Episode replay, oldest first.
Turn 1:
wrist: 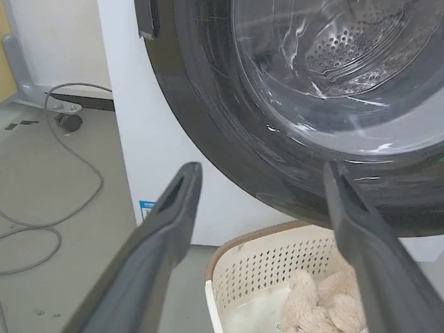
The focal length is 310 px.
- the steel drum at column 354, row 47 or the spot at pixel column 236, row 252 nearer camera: the steel drum at column 354, row 47
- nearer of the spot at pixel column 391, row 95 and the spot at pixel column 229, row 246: the spot at pixel column 391, row 95
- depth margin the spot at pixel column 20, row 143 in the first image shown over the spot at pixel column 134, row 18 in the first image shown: 0.596 metres
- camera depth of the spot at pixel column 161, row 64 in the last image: 0.377 metres
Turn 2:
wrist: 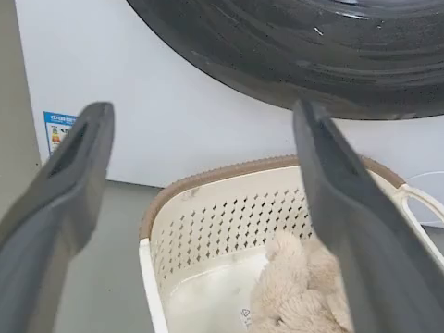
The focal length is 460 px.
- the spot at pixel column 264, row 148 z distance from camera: 0.541 metres
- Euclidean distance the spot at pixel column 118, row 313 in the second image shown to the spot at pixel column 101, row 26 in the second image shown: 0.325 metres
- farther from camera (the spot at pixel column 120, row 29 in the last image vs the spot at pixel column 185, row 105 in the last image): the spot at pixel column 185, row 105 in the last image
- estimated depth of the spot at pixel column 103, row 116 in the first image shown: 1.102 metres
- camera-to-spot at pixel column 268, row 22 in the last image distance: 0.390 metres
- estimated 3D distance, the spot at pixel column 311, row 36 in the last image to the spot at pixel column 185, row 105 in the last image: 0.163 metres
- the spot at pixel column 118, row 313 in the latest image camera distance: 0.547 metres
